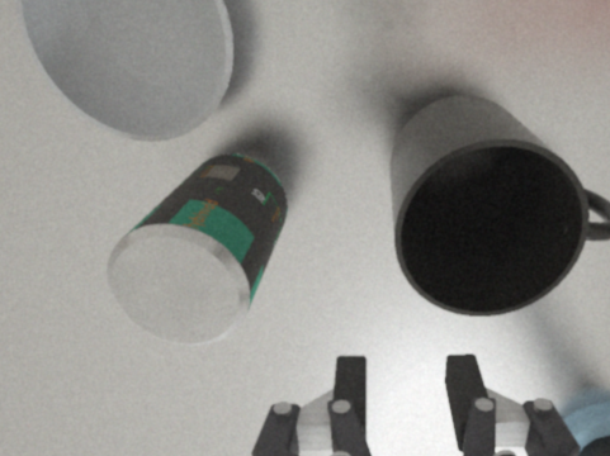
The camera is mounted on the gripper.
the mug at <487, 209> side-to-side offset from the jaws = 7 cm right
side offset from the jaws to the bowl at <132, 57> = 15 cm left
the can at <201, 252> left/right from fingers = 9 cm left
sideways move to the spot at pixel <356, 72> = 2 cm left
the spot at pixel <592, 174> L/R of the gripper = Right
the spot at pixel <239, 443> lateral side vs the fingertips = Left
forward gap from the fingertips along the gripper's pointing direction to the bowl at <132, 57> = 20 cm
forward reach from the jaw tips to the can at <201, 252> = 8 cm
